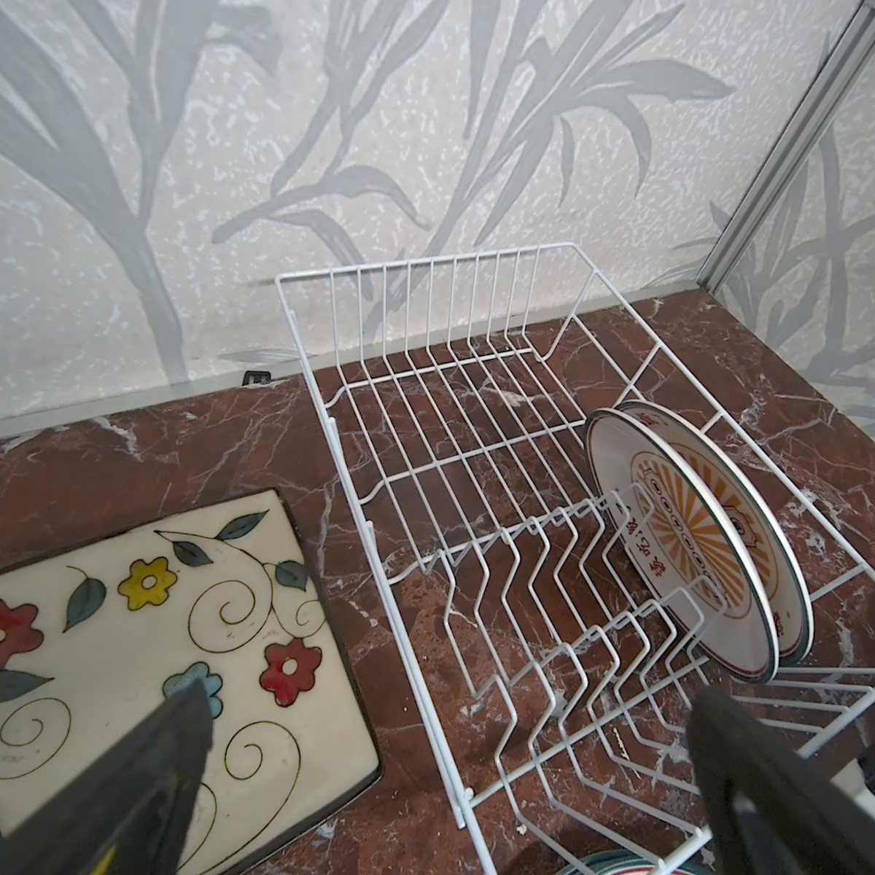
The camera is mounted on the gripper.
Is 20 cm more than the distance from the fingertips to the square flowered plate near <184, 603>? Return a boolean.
False
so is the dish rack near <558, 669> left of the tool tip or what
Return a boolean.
False
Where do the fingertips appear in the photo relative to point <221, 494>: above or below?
Below
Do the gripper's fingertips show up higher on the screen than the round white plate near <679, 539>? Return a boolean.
False
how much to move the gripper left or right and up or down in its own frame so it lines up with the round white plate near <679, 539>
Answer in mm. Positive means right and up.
[163, -122]
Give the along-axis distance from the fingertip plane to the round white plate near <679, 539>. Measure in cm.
20.8
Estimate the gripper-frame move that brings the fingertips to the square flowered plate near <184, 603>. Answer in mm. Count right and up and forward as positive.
[-176, -157, 192]
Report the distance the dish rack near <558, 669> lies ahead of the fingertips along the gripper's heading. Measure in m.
0.204
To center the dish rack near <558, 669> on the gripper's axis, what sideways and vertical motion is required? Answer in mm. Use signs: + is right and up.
[91, -237]
